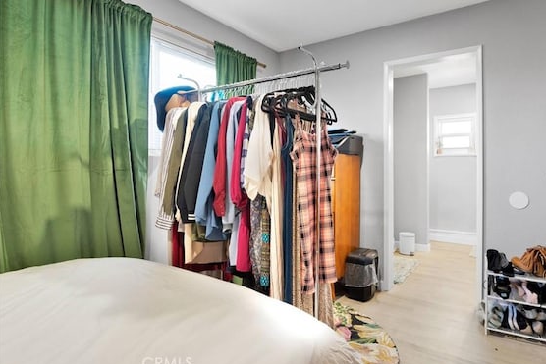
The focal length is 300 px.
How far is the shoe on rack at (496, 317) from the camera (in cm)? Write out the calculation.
Endpoints: (496, 303), (496, 328)
Physical span ≈ 18.1 cm
Span in the image = 328 - 303 = 25 px
Distance = focal length × physical span / span in the image = 300 × 18.1 / 25 = 217.2 cm
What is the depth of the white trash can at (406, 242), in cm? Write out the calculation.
Endpoints: (406, 231), (406, 255)
Physical span ≈ 34.5 cm
Span in the image = 255 - 231 = 24 px
Distance = focal length × physical span / span in the image = 300 × 34.5 / 24 = 431.2 cm
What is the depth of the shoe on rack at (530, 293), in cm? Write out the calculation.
Endpoints: (526, 281), (533, 303)
Physical span ≈ 16.4 cm
Span in the image = √((533 - 526)² + (303 - 281)²) = 23 px
Distance = focal length × physical span / span in the image = 300 × 16.4 / 23 = 213.9 cm
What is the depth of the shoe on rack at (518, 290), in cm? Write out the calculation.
Endpoints: (517, 281), (517, 300)
Physical span ≈ 14.3 cm
Span in the image = 300 - 281 = 19 px
Distance = focal length × physical span / span in the image = 300 × 14.3 / 19 = 225.8 cm
